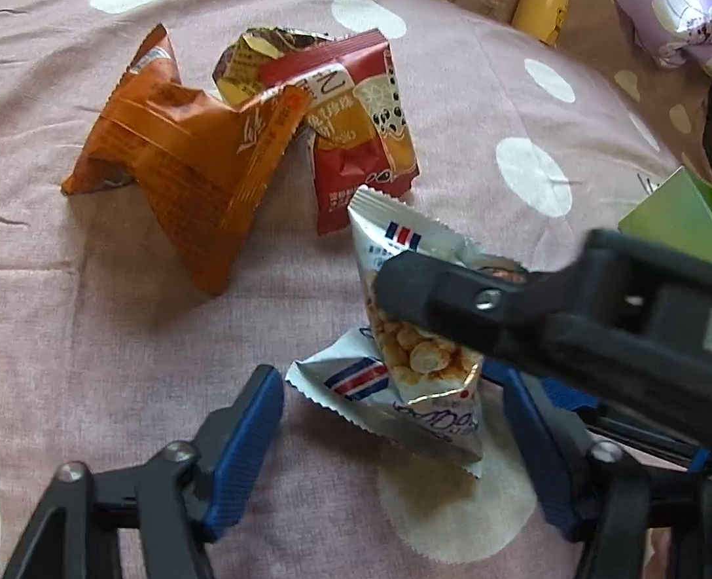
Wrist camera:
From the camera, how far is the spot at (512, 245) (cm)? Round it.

roughly 20 cm

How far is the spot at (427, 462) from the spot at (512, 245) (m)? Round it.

roughly 0.12 m

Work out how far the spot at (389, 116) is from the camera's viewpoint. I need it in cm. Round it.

roughly 16 cm

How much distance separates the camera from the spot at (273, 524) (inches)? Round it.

roughly 4 in

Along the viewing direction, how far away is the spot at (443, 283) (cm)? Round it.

roughly 9 cm

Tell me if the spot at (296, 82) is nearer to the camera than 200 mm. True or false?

true

